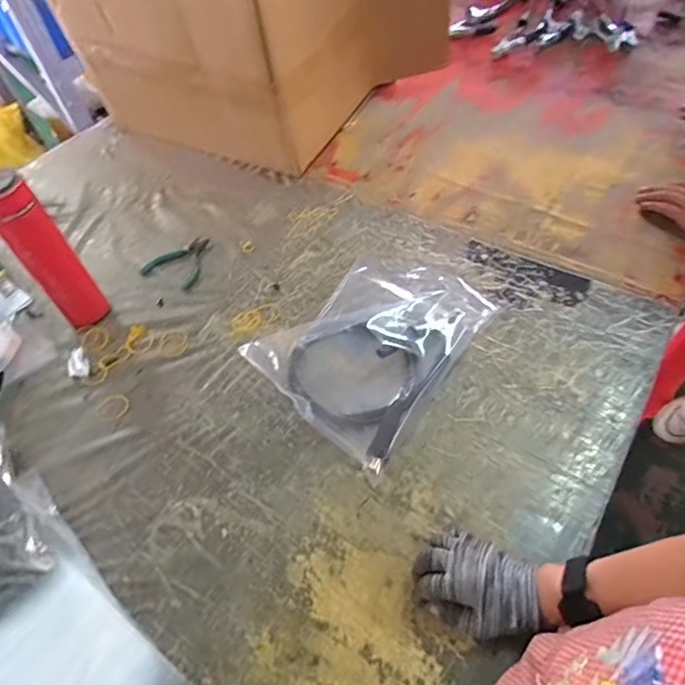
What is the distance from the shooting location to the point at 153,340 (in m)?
0.771

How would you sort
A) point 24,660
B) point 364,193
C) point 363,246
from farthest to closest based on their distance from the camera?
point 364,193, point 363,246, point 24,660

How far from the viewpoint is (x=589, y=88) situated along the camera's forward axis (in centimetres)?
114.4

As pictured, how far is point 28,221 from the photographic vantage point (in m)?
0.683

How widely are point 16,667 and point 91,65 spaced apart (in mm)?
1042

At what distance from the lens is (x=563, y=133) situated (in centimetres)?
99.9

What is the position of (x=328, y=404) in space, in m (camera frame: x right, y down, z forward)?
(-0.018, 0.080, 0.659)

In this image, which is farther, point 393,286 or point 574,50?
point 574,50

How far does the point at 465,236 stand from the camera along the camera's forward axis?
0.870 metres

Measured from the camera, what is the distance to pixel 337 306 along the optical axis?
749mm

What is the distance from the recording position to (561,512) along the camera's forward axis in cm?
54.6

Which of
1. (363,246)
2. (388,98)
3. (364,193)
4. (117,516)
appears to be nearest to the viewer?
(117,516)

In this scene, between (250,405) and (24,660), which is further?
(250,405)

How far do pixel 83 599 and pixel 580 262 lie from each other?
0.802 meters

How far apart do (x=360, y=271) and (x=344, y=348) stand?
154mm

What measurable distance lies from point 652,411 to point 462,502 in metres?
0.989

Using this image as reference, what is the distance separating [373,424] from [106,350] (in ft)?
1.357

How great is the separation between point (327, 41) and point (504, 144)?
437mm

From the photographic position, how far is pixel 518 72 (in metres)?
1.240

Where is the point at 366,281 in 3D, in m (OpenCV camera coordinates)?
(0.038, -0.093, 0.790)

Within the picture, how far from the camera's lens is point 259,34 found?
80.8 cm

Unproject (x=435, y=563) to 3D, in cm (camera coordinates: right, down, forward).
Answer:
(9.2, 21.8, 49.7)

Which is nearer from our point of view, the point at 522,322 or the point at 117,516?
the point at 117,516
